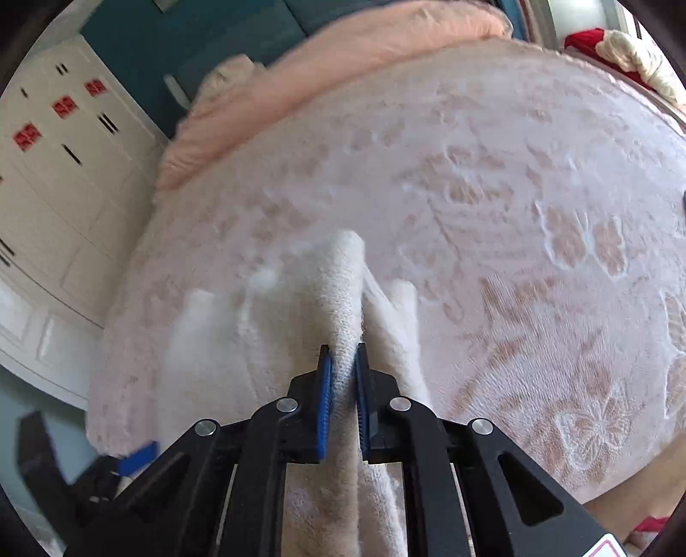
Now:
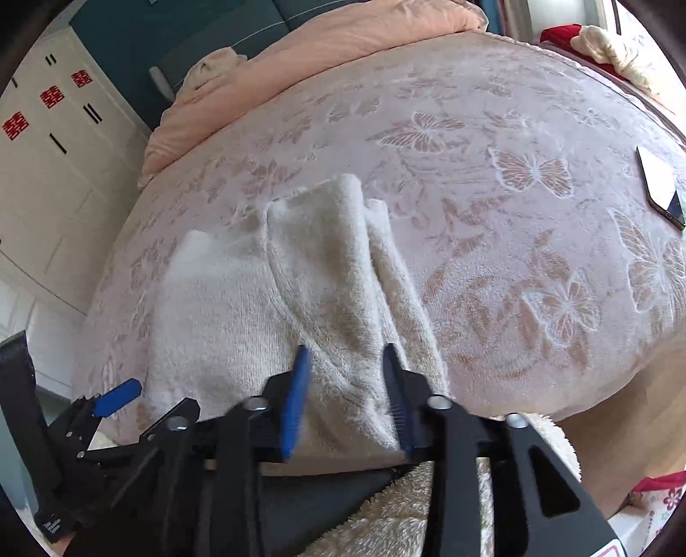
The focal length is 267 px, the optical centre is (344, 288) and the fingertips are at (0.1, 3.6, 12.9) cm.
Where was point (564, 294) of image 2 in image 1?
[599, 413]
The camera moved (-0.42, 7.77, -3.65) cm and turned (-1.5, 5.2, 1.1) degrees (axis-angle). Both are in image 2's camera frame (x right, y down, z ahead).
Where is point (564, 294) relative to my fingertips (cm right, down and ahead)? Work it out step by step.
Same point in image 1: (599, 413)
Lens distortion: too large to triangulate
Estimated depth ≈ 16.0 cm
Right of the camera ≈ 17.7 cm
Down from the camera ≈ 0.5 cm
From the fingertips = (right, down, depth) − fingertips = (17.7, 0.5, 16.0) − (0.1, 3.6, 12.9) = (17.6, -3.1, 3.1) cm
Between the fingers? no
